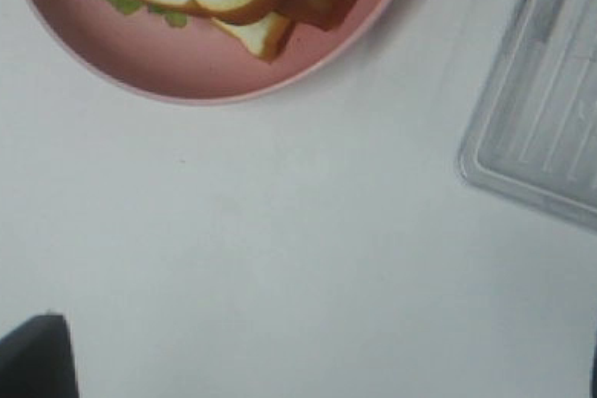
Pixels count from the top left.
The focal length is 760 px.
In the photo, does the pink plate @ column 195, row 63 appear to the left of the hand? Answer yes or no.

Yes

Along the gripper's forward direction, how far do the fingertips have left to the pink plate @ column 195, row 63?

Something like 25.7 centimetres.

